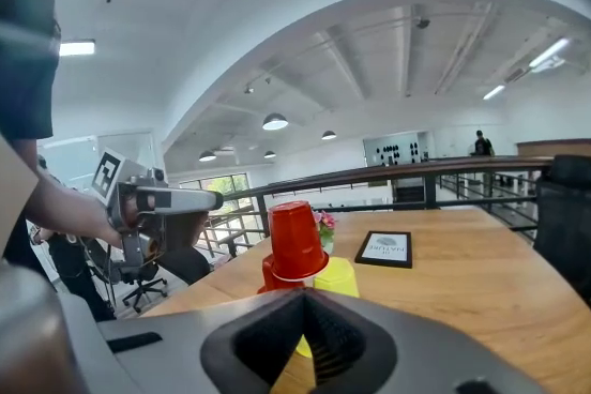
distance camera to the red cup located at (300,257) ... 17.0 centimeters
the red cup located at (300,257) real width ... 5.3 centimeters
